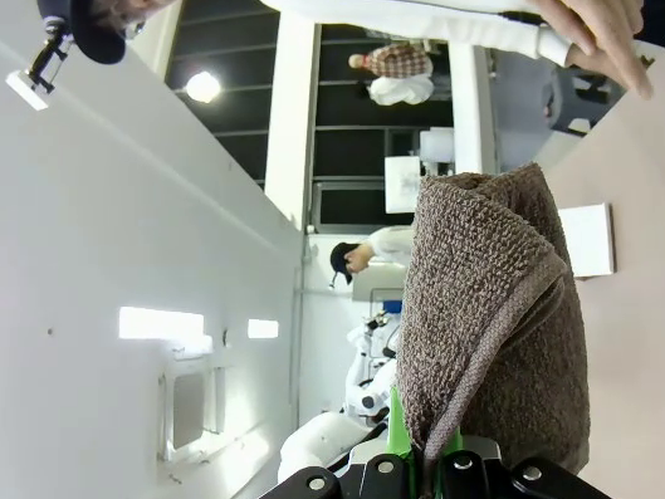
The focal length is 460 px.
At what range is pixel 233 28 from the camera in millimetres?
6864

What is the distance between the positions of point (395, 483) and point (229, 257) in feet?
12.86

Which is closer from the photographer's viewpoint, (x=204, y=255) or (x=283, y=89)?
(x=204, y=255)

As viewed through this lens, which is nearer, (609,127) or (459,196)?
(459,196)

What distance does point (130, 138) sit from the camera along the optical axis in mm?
2381

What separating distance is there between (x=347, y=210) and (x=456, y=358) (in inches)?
262.26

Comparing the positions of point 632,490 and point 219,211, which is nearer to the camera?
point 632,490

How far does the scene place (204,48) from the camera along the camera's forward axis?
6851 mm

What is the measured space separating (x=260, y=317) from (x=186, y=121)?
226.9cm

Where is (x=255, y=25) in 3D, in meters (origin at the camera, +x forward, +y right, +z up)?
(6.827, -1.238, 3.661)

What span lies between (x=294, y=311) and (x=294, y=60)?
395.7cm

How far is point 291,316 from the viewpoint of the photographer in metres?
5.89

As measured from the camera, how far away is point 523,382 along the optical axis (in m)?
0.14

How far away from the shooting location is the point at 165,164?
2798 millimetres

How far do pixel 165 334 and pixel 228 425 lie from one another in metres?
1.31

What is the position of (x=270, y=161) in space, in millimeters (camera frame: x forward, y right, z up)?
(6628, -902, 1299)

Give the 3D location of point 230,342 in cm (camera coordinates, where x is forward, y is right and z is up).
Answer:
(381.9, -87.7, -79.3)

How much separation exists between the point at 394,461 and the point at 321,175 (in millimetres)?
6888

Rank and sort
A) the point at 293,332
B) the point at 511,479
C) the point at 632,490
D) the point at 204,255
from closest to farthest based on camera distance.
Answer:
1. the point at 511,479
2. the point at 632,490
3. the point at 204,255
4. the point at 293,332

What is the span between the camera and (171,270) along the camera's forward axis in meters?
2.86

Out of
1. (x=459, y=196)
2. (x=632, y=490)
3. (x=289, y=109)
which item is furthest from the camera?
(x=289, y=109)

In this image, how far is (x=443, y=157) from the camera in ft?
17.21

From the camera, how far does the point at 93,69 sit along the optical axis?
1.99m
